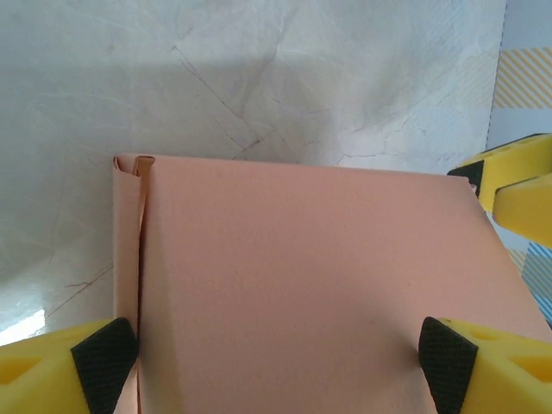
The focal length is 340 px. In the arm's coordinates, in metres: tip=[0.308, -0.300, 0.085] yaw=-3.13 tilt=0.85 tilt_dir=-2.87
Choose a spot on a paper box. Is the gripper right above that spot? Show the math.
Paper box: at (280, 286)
Going straight down, the gripper lands at: (274, 336)
Offset right in the picture ~ -0.002 m
Offset up in the picture ~ 0.018 m
Picture right, in the arm's axes = (cos(yaw), sin(yaw)) = (cos(-3.13), sin(-3.13)) = (-1.000, -0.012)
Picture up, in the arm's axes = (-sin(yaw), cos(yaw)) = (0.012, -1.000)
Move = offset right * picture right + offset up * picture up = -0.002 * (-1.000, -0.012) + 0.018 * (0.012, -1.000) = (0.002, -0.018) m
Target = tip + move = (0.308, -0.300) + (0.002, -0.018) = (0.310, -0.318) m
Length of the move = sqrt(0.002**2 + (-0.018)**2) = 0.018 m
Lined up (within 0.02 m)? 0.018 < 0.02, so yes
